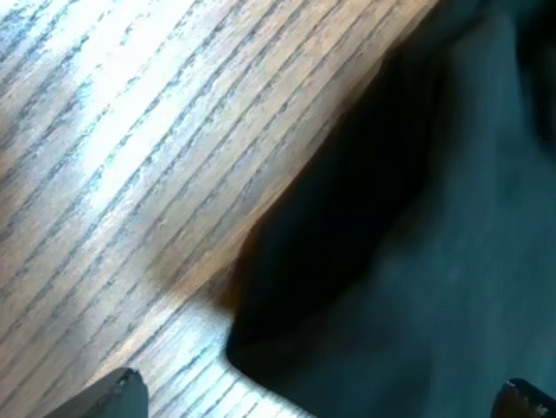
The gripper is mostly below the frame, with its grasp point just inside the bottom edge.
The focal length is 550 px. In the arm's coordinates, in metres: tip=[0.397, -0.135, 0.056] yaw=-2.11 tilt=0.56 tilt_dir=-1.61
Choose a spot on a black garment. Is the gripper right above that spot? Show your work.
Black garment: pixel (373, 285)
Where the gripper would land: (206, 283)
Gap right in the image ≈ 0.044 m
Gap up in the image ≈ -0.002 m
Image right, in the arm's axes = (cos(yaw), sin(yaw)) = (cos(-2.11), sin(-2.11)) = (-0.513, -0.858)
Image up, in the arm's axes = (-sin(yaw), cos(yaw)) = (0.858, -0.513)
Move = gap right × image right + gap up × image up = 0.044 × (-0.513, -0.858) + (-0.002) × (0.858, -0.513) = (-0.024, -0.037) m
Target = tip + move = (0.397, -0.135) + (-0.024, -0.037) = (0.373, -0.172) m
Distance to move = √((-0.024)² + (-0.037)²) = 0.044 m
Lined up (within 0.02 m)? 0.044 ≥ 0.02, so no
